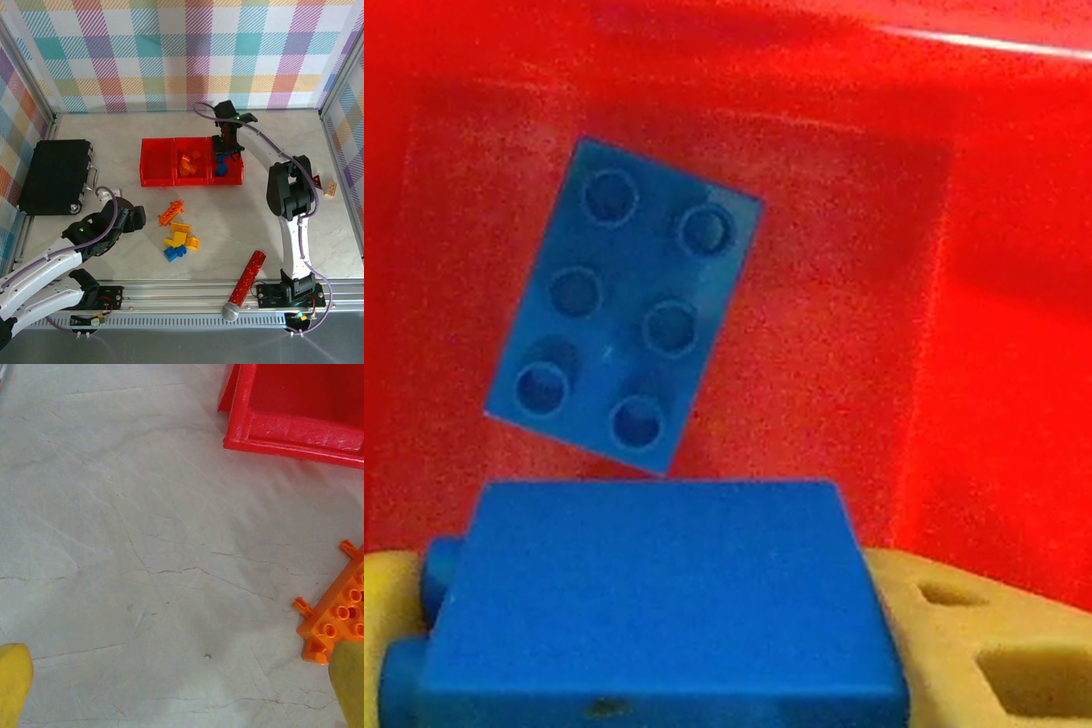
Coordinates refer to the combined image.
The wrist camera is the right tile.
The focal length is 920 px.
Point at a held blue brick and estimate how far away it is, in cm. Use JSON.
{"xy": [645, 636], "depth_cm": 7.2}
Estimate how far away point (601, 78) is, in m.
0.149
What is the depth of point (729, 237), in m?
0.143
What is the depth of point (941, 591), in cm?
8.1
